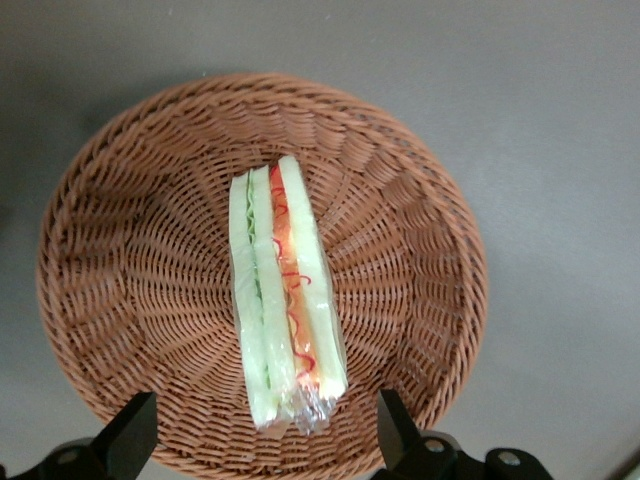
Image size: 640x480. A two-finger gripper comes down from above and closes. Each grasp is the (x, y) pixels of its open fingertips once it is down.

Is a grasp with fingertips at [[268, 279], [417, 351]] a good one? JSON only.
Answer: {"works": false, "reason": "slips"}

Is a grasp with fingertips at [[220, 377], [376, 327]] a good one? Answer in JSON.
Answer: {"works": true}

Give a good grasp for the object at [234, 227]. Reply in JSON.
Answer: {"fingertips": [[208, 334], [376, 363]]}

